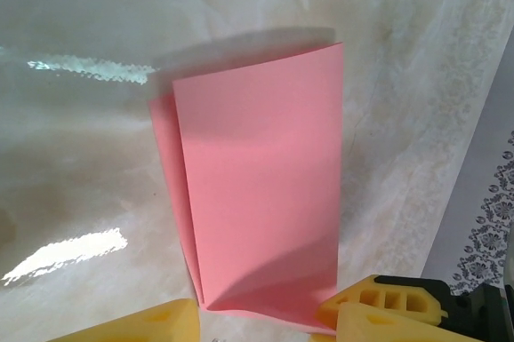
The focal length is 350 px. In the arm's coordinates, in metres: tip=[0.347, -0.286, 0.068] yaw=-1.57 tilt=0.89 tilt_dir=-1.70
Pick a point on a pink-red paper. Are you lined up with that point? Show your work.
Pink-red paper: pixel (249, 135)
Where the gripper would land if lowered vertically: (152, 237)
Error right in the picture ≈ 0.047 m
Error up in the picture ≈ 0.024 m
Picture right, in the arm's axes = (cos(yaw), sin(yaw)) = (cos(-1.57), sin(-1.57)) = (0.001, -1.000)
Picture up, in the arm's axes = (-sin(yaw), cos(yaw)) = (1.000, 0.001)
Move = error right × picture right + error up × picture up = 0.047 × (0.001, -1.000) + 0.024 × (1.000, 0.001) = (0.024, -0.047) m
Target = tip + move = (0.347, -0.286) + (0.024, -0.047) = (0.371, -0.333) m
Length of the move = √(0.024² + (-0.047)²) = 0.053 m
Lined up (within 0.02 m)? 0.053 ≥ 0.02, so no
